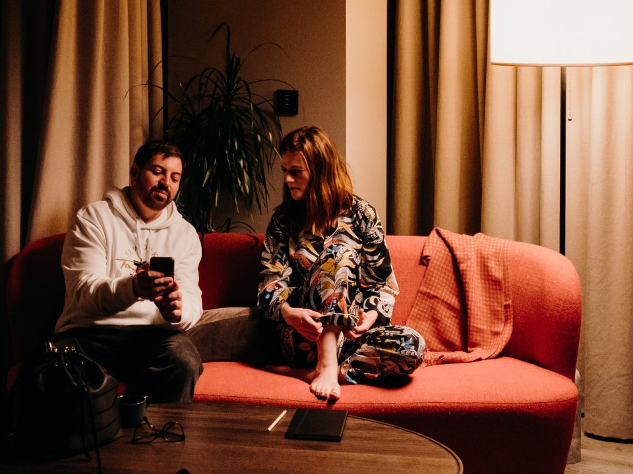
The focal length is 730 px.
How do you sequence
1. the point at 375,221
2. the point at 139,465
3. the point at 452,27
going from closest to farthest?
the point at 139,465 < the point at 375,221 < the point at 452,27

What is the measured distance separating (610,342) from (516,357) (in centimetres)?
64

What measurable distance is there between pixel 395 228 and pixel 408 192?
0.56ft

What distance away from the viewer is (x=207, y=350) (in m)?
2.34

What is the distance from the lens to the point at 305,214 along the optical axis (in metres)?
2.41

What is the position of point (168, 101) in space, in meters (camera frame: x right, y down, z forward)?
(-0.66, -0.61, 3.24)

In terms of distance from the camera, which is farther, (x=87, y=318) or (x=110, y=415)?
(x=87, y=318)

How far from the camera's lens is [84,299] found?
2070mm

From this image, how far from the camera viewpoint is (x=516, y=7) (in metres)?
2.55

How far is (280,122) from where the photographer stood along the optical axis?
10.2 feet

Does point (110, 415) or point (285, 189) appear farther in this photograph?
point (285, 189)

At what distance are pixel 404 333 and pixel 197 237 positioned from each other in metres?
0.80

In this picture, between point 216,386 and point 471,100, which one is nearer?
point 216,386

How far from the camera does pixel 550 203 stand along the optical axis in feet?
9.68

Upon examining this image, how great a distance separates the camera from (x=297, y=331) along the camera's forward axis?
2.21 m

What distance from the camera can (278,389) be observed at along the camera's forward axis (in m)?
2.00

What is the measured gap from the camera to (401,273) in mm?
2541

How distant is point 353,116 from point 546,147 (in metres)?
0.77

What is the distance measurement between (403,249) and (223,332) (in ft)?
2.28

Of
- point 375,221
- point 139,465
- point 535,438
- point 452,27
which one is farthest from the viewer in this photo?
point 452,27

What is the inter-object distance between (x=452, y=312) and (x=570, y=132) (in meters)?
0.95

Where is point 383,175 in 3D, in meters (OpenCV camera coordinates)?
(0.30, -0.28, 3.33)

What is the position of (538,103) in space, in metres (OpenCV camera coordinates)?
(0.88, -0.53, 2.98)
